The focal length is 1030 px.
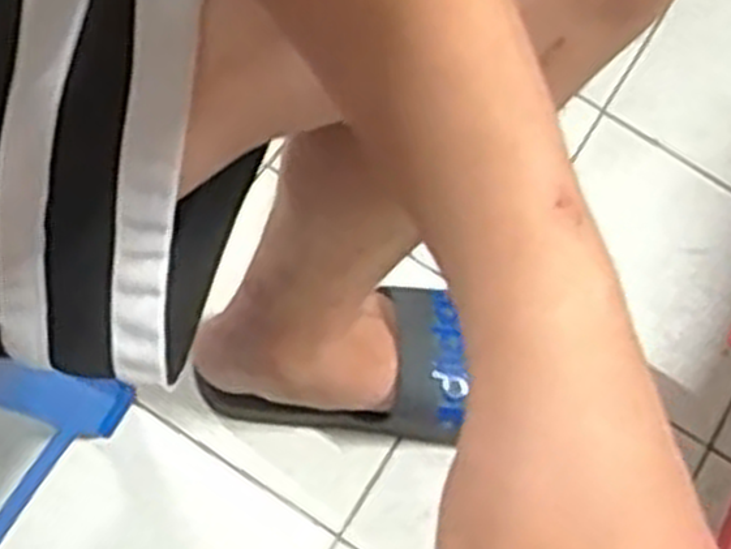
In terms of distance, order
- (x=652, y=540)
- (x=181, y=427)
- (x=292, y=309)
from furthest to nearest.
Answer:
(x=181, y=427) > (x=292, y=309) > (x=652, y=540)

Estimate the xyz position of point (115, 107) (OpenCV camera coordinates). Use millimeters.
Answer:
(-88, -59, 369)

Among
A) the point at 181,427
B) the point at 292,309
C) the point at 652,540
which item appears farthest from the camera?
the point at 181,427

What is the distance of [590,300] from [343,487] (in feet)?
1.789

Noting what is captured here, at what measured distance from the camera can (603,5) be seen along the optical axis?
36.0 cm

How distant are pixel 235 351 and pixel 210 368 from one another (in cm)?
3.8

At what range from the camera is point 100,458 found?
73.7 centimetres

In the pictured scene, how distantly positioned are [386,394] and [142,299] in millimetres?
300

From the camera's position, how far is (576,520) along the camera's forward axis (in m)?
0.217

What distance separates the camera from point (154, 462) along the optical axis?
0.741m

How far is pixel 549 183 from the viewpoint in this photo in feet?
0.761

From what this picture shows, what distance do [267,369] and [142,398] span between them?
13.6 centimetres

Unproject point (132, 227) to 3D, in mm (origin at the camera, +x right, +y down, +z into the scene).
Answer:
(-88, -19, 402)

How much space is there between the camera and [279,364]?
0.655 m

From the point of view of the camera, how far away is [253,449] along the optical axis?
29.71 inches

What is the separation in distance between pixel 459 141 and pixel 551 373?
0.057 meters

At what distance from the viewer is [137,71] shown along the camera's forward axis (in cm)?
35.8

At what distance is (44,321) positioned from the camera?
0.413m

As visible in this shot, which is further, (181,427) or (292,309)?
(181,427)

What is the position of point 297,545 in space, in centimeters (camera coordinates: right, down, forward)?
(-4.5, 18.4, 73.2)

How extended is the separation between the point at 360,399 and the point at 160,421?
152 mm
